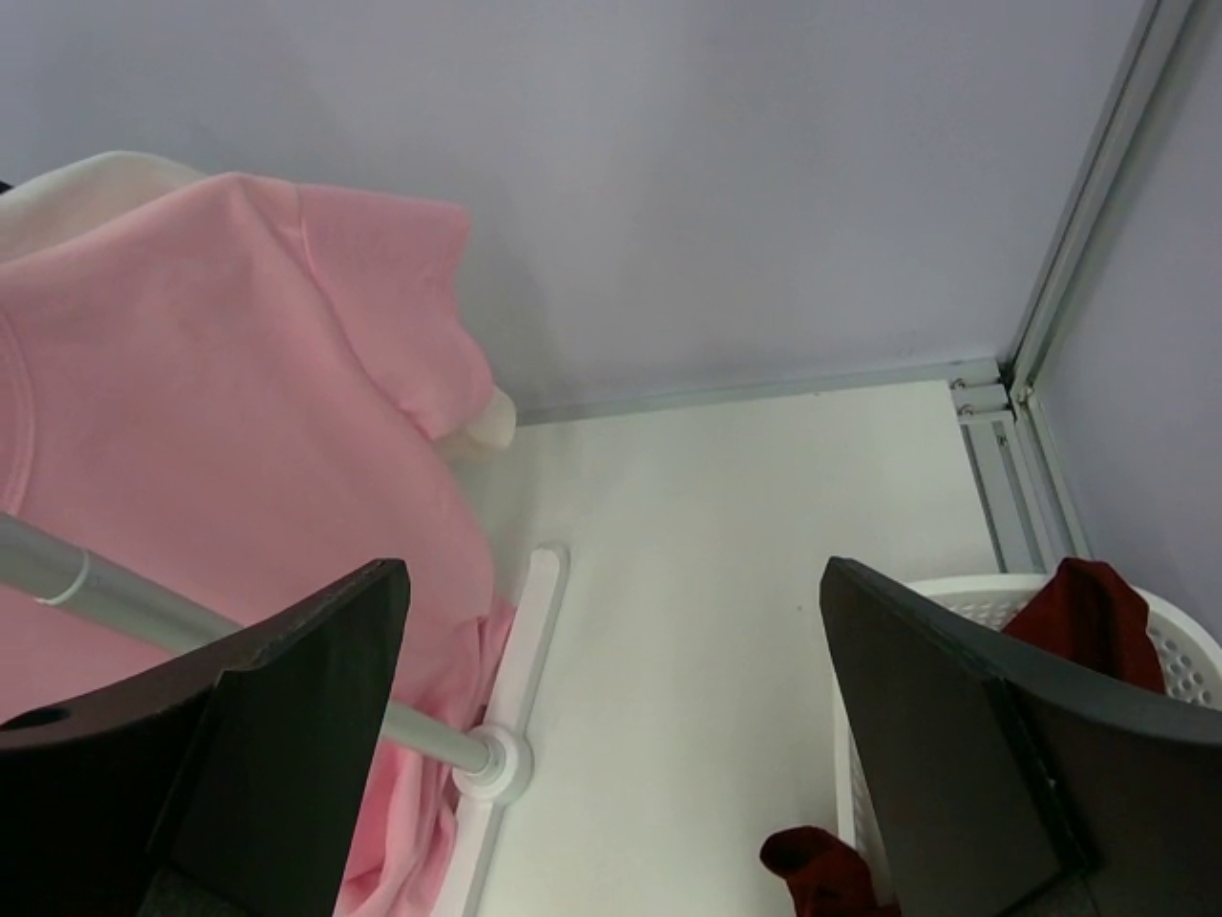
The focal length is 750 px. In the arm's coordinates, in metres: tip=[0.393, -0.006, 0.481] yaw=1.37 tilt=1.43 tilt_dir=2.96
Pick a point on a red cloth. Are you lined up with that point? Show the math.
Red cloth: at (1089, 616)
Going straight down, the gripper lands at: (744, 830)
Offset right in the image ≈ 0.231 m
Offset up in the image ≈ 0.102 m
Image right, in the arm's axes = (cos(yaw), sin(yaw)) = (cos(1.37), sin(1.37)) = (0.199, 0.980)
Image up, in the arm's axes = (-sin(yaw), cos(yaw)) = (-0.980, 0.199)
Move = offset right · image right + offset up · image up = 0.231 · (0.199, 0.980) + 0.102 · (-0.980, 0.199) = (-0.054, 0.247) m
Target = tip + move = (0.393, -0.006) + (-0.054, 0.247) = (0.339, 0.241) m
Length of the move = √((-0.054)² + 0.247²) = 0.253 m
Lined up (within 0.02 m)? 0.253 ≥ 0.02, so no
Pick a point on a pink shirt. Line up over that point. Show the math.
Pink shirt: at (239, 363)
Going straight down, the gripper lands at: (744, 830)
Offset right in the image ≈ -0.191 m
Offset up in the image ≈ 0.158 m
Image right, in the arm's axes = (cos(yaw), sin(yaw)) = (cos(1.37), sin(1.37)) = (0.199, 0.980)
Image up, in the arm's axes = (-sin(yaw), cos(yaw)) = (-0.980, 0.199)
Move = offset right · image right + offset up · image up = -0.191 · (0.199, 0.980) + 0.158 · (-0.980, 0.199) = (-0.193, -0.156) m
Target = tip + move = (0.393, -0.006) + (-0.193, -0.156) = (0.200, -0.162) m
Length of the move = √((-0.193)² + (-0.156)²) = 0.248 m
Already lined up (within 0.02 m)? 0.248 ≥ 0.02, so no
